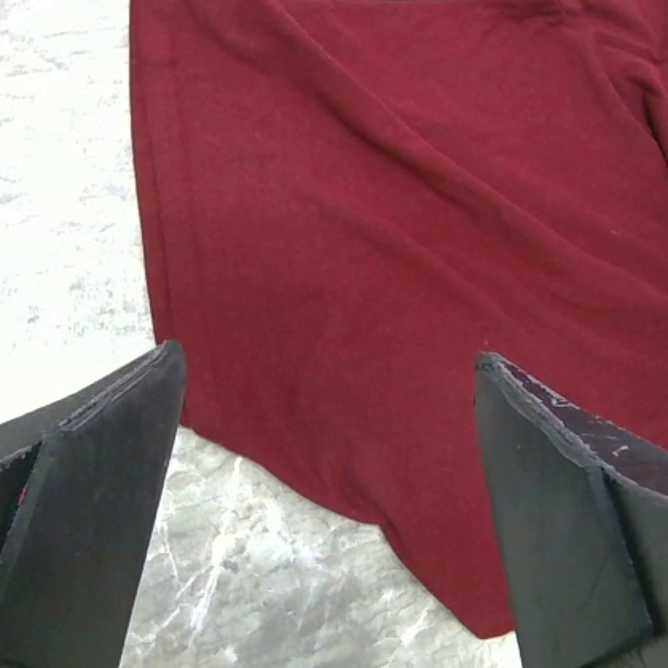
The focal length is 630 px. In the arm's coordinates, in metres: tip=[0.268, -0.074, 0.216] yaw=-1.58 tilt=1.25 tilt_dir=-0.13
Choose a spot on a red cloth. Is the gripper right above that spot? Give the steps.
Red cloth: pixel (391, 190)
Spot straight below the gripper: (202, 444)
Gap right in the picture ≈ 0.104 m
Gap up in the picture ≈ 0.167 m
Picture right, in the arm's axes = (cos(yaw), sin(yaw)) = (cos(-1.58), sin(-1.58)) = (-0.009, -1.000)
Picture up, in the arm's axes = (-sin(yaw), cos(yaw)) = (1.000, -0.009)
Move = gap right × picture right + gap up × picture up = 0.104 × (-0.009, -1.000) + 0.167 × (1.000, -0.009) = (0.166, -0.106) m
Goal = tip + move = (0.268, -0.074) + (0.166, -0.106) = (0.434, -0.180) m
Length of the move = √(0.166² + (-0.106)²) = 0.197 m
Lined up (within 0.02 m)? 0.197 ≥ 0.02, so no
